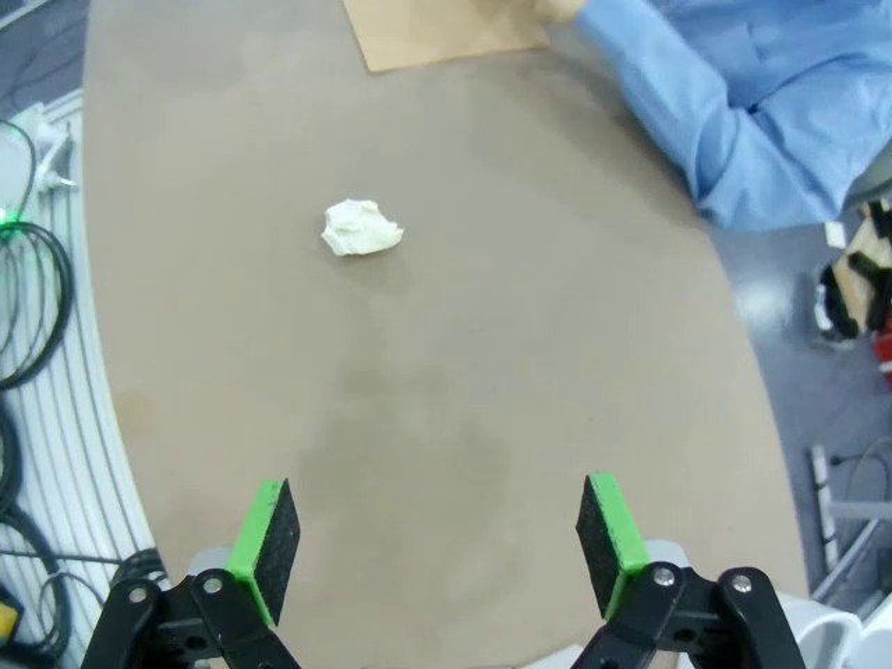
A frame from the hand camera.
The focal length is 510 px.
Width-wise, the paper comes in at 0.065 m.
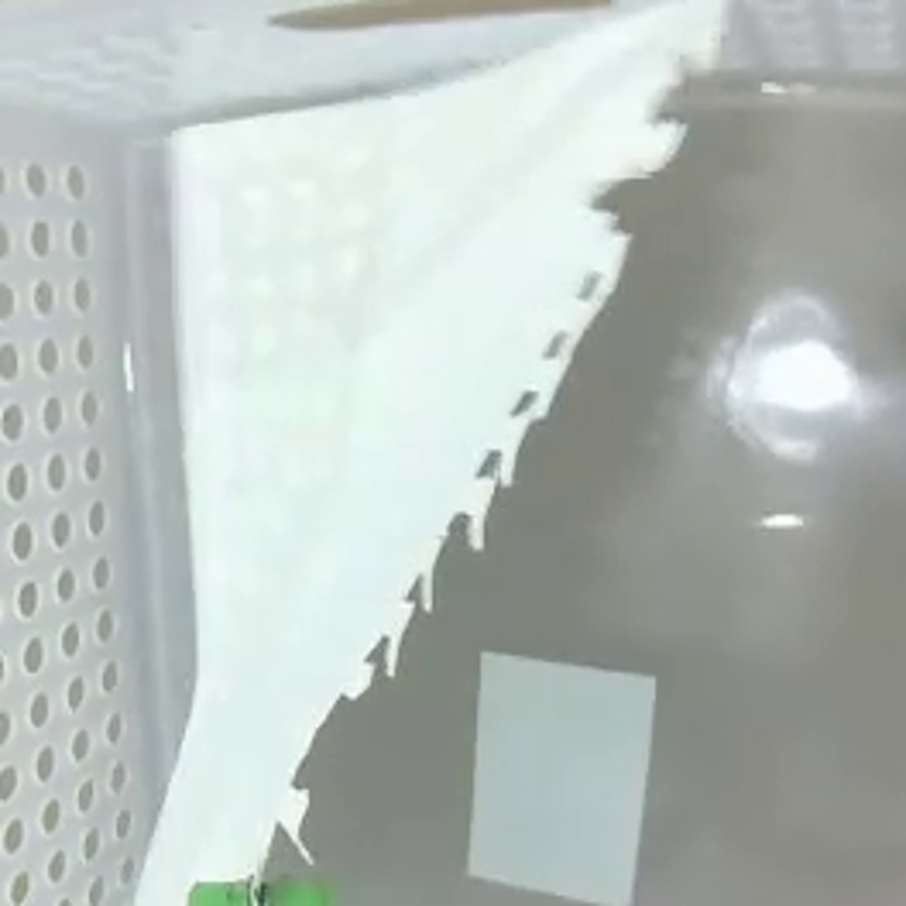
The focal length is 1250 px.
Width-wise, the small scrap comes in at 0.035 m.
